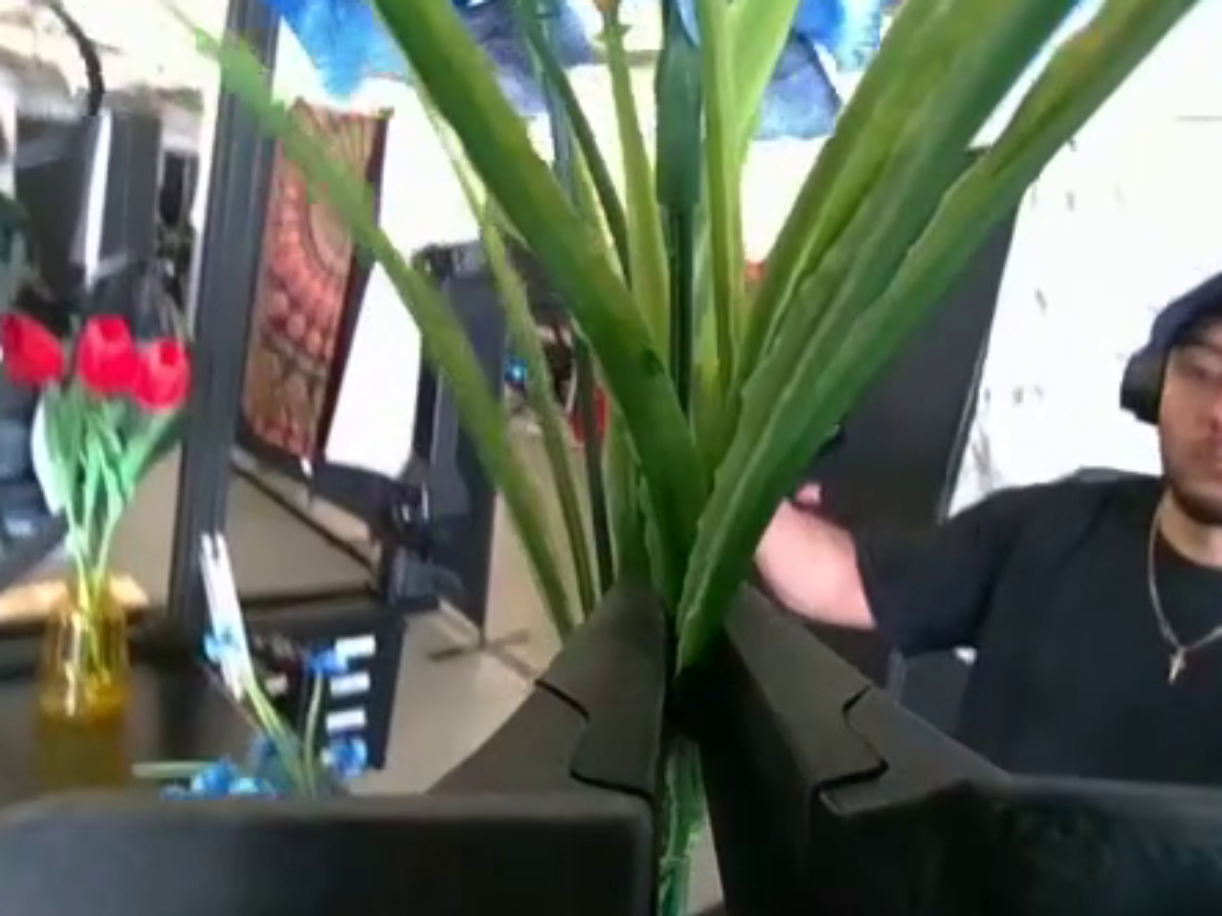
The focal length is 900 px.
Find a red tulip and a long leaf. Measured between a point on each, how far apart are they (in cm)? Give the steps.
Red tulip: at (31, 351), depth: about 56.8 cm
Long leaf: at (1110, 56), depth: about 7.6 cm
Offset in the image plane: about 40.9 cm
Depth offset = 56.8 - 7.6 = 49.2 cm
Total distance = sqrt(offset in the image plane^2 + depth offset^2) = sqrt(40.9^2 + 49.2^2) = 64.0 cm
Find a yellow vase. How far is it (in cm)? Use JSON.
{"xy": [86, 669], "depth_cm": 69.5}
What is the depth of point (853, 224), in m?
0.088
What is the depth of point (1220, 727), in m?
0.716
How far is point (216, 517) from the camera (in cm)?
83.1
